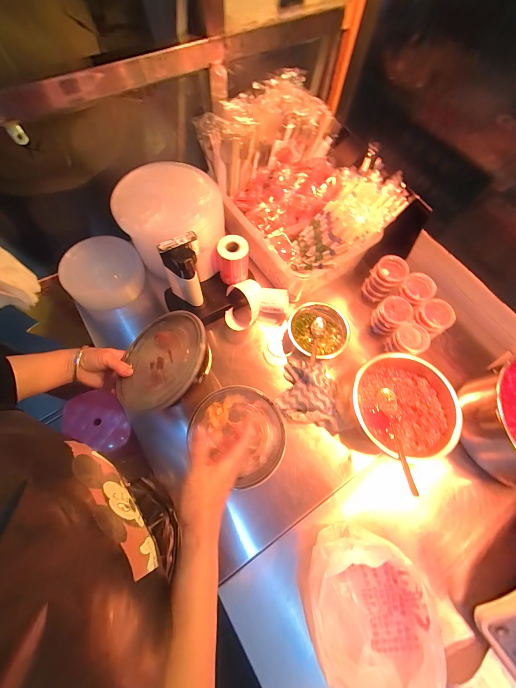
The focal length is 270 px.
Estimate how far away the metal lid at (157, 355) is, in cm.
43.0
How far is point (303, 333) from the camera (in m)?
0.57
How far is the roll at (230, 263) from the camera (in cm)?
59.3
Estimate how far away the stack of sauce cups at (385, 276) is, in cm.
63.1
